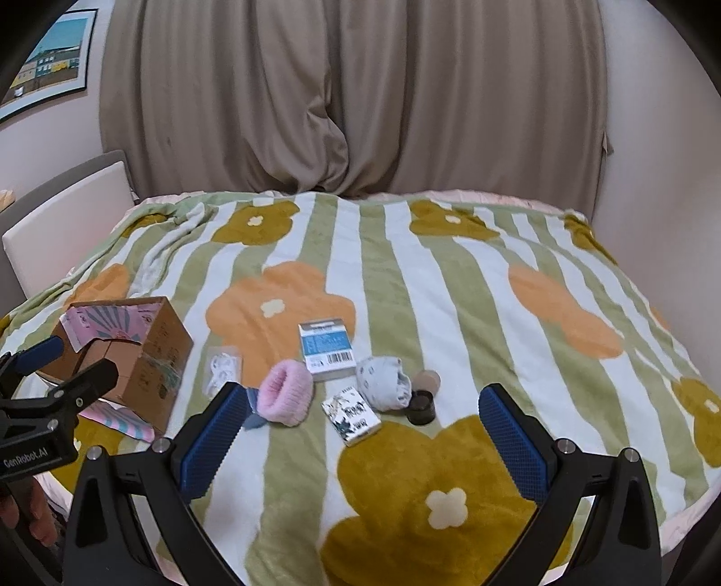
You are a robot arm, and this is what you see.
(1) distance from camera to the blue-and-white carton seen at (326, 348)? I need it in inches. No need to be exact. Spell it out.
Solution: Fifteen inches.
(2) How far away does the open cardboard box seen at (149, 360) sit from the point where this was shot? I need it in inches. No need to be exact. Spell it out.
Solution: Eleven inches.
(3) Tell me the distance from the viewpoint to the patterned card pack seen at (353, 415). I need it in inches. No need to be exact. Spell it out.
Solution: Twelve inches.
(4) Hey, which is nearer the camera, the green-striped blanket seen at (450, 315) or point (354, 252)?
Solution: The green-striped blanket seen at (450, 315).
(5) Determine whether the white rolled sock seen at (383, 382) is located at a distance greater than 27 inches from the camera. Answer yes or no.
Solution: No.
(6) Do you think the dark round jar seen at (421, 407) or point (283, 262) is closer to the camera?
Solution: The dark round jar seen at (421, 407).
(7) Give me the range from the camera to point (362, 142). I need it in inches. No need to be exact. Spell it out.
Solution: Thirty-one inches.
